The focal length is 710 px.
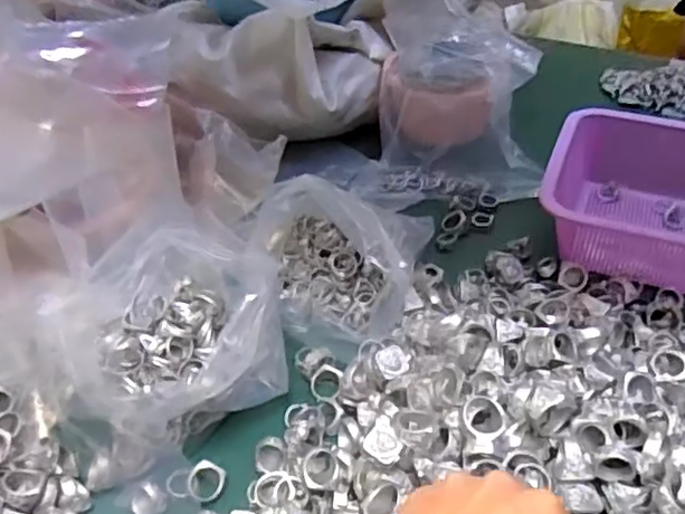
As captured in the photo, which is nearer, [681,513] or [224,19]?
[681,513]

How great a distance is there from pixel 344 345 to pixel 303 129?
1.041 feet

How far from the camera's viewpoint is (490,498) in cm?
29.1

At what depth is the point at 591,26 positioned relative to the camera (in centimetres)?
181.2

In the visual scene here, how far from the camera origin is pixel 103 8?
0.90 metres

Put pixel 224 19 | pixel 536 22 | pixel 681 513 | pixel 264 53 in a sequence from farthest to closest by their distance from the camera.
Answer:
pixel 536 22 → pixel 224 19 → pixel 264 53 → pixel 681 513

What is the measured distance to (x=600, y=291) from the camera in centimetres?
64.7

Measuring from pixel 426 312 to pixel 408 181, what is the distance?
25.5 cm

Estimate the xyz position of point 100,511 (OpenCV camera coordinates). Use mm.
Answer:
(-165, 173, 480)

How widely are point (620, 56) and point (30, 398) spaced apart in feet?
3.00

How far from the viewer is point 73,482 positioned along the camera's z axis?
1.558 feet

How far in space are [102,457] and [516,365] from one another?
0.29m

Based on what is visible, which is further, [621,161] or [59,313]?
[621,161]

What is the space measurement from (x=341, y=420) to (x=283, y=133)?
404 millimetres

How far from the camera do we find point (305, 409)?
53.4 centimetres

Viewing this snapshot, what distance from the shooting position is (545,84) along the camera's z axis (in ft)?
3.24

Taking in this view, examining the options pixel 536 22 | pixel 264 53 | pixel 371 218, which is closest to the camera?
pixel 371 218

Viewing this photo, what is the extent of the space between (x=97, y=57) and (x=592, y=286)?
0.61m

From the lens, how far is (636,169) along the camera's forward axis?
0.85 metres

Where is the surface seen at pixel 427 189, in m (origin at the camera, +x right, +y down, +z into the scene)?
(0.094, -0.075, 0.780)

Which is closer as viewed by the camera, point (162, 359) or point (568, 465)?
point (568, 465)

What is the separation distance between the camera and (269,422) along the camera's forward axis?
1.781 feet

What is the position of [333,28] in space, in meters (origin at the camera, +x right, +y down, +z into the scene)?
(-0.010, -0.267, 0.824)
